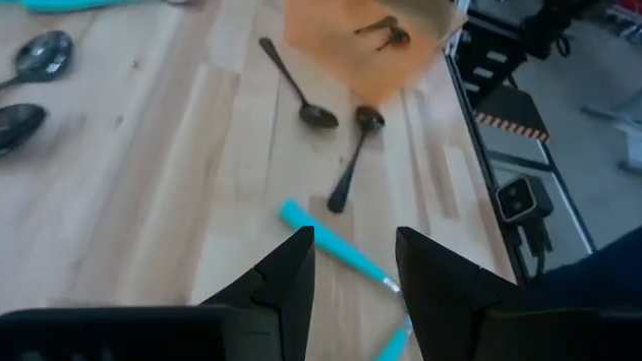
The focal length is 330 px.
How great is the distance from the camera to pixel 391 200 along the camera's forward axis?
349 mm

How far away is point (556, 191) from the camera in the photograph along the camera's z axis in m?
1.98

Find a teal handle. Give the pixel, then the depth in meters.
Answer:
[328, 242], 0.286 meters

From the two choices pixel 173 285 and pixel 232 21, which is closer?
pixel 173 285

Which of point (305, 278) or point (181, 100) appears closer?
point (305, 278)

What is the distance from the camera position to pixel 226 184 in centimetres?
29.8

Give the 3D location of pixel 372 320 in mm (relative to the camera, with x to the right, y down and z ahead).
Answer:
(43, 118, 273)

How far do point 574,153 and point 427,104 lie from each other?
2.47 m

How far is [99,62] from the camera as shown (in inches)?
12.77

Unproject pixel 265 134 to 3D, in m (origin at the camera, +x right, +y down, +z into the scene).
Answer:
(-0.058, -0.047, 0.343)

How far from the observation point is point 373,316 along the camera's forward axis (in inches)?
10.83

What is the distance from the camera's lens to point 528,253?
1.160 ft

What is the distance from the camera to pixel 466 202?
0.39m

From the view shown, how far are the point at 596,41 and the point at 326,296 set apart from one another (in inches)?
202.64

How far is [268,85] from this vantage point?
384 millimetres

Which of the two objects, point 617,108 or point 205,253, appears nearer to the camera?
point 205,253

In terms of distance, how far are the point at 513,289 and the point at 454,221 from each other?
12.56 inches

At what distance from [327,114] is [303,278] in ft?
1.00
